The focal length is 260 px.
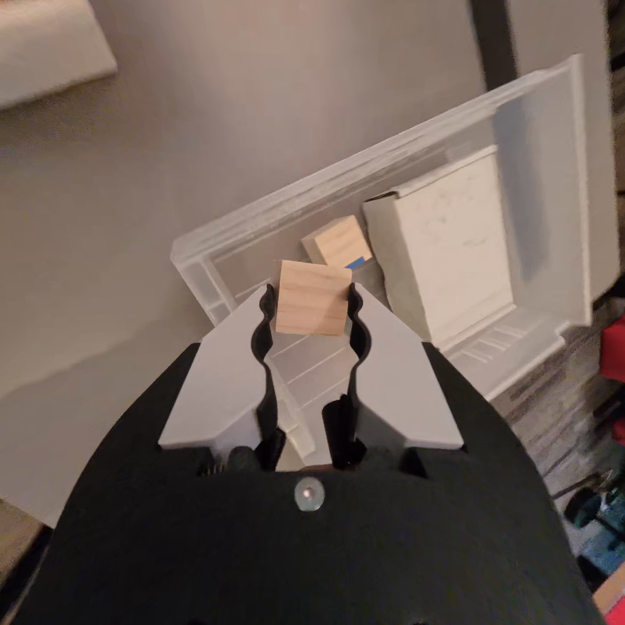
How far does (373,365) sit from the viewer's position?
0.083 m

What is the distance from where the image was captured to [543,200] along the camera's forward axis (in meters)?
0.227

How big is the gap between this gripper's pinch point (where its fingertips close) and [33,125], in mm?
209

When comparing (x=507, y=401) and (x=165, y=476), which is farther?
(x=507, y=401)

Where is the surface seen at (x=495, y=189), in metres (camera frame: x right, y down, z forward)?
(0.162, -0.109, 0.232)

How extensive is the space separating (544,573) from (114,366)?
0.870 feet

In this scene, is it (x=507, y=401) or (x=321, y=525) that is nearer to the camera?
(x=321, y=525)

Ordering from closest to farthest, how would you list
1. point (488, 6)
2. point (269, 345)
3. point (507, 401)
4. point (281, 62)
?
1. point (269, 345)
2. point (281, 62)
3. point (488, 6)
4. point (507, 401)

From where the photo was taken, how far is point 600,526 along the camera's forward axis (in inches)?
105.15

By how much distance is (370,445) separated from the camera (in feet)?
0.239

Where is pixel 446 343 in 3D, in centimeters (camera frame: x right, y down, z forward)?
(13.1, 3.0, 25.6)

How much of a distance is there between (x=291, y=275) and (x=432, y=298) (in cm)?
15.9

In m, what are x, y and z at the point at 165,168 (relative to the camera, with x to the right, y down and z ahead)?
(-0.111, -0.108, 0.197)

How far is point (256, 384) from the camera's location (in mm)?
76

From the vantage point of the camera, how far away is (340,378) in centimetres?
29.2

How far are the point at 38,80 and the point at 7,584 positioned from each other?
1.572m

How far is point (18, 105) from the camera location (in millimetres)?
164

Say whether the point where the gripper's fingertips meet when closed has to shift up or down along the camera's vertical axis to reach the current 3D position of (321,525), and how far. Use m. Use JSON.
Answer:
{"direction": "down", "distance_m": 0.052}

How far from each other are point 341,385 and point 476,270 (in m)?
0.178

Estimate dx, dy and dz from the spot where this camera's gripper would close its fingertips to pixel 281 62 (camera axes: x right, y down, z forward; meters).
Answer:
(-0.025, -0.181, 0.054)

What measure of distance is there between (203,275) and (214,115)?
127 mm

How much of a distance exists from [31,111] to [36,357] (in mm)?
167

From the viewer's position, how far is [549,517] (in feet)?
0.164

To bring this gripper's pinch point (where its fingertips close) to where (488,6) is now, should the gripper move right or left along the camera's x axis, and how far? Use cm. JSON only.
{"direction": "right", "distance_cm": 16.7}

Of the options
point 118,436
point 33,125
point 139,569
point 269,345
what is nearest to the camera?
point 139,569

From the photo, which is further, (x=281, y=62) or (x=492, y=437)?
(x=281, y=62)

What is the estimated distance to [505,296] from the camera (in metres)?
0.268
